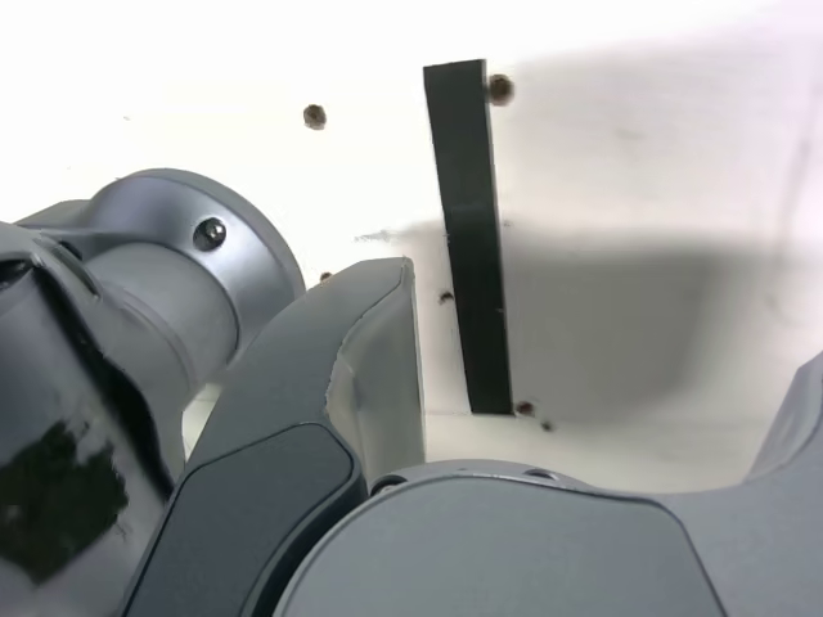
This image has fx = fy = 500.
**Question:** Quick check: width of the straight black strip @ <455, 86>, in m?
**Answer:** 0.019

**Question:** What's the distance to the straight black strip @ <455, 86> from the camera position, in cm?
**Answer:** 16.1

